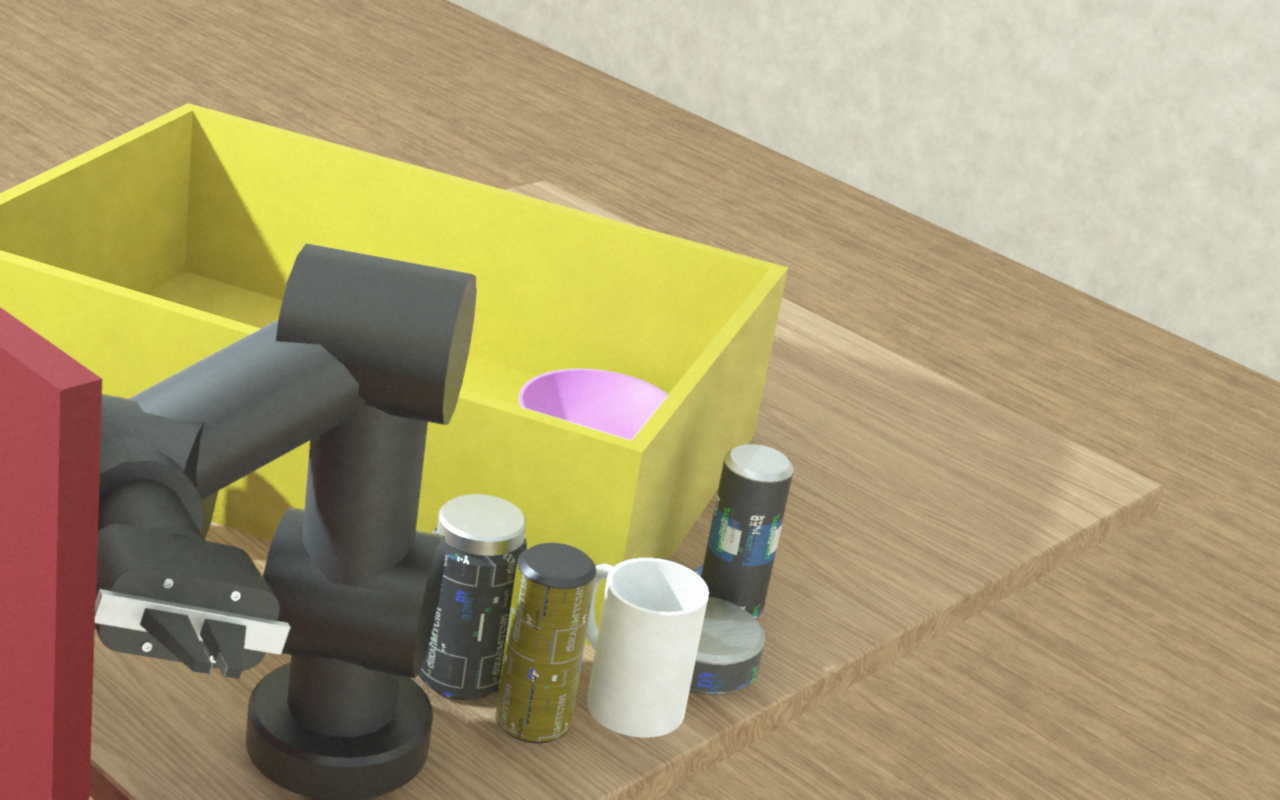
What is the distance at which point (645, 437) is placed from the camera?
1386 mm

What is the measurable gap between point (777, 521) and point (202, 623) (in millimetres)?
619

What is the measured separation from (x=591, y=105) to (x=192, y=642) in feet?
14.594

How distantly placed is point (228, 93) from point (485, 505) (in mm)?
3780

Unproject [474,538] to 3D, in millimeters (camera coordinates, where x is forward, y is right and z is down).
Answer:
(1298, -111, 93)

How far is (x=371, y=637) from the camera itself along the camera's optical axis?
1.197m

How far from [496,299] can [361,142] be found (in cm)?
302.8

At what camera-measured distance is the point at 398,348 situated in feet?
3.625

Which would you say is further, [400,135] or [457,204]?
[400,135]

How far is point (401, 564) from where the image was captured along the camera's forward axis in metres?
1.202

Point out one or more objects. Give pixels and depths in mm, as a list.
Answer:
- can (746, 525): 1457 mm
- mug (645, 645): 1319 mm

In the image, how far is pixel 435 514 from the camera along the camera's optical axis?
144.4 centimetres

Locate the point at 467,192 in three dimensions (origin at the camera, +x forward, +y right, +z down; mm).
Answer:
(1772, -157, -189)

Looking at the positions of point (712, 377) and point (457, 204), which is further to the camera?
point (457, 204)

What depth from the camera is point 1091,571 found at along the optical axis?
340.5 centimetres

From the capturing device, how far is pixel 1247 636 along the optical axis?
3289mm

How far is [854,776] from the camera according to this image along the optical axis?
9.100ft

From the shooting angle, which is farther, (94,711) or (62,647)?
(94,711)
